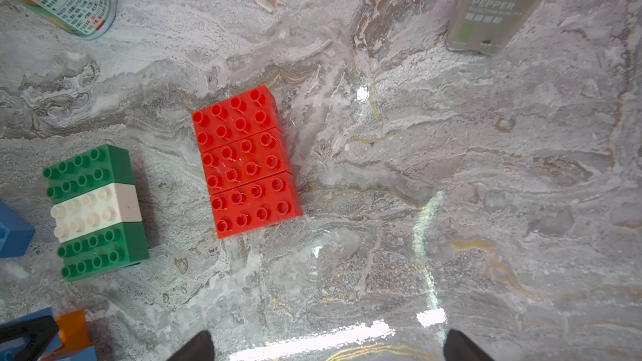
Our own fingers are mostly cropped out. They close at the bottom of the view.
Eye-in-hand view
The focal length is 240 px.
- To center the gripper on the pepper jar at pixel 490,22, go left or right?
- Right
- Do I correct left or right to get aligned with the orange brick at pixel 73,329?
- Left
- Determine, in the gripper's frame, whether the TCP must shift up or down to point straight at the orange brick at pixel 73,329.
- Down
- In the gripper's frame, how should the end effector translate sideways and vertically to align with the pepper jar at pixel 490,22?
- Right 108 mm / up 120 mm
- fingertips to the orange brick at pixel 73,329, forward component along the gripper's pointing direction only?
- Approximately 95 mm
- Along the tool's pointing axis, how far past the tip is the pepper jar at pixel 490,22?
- Approximately 133 mm
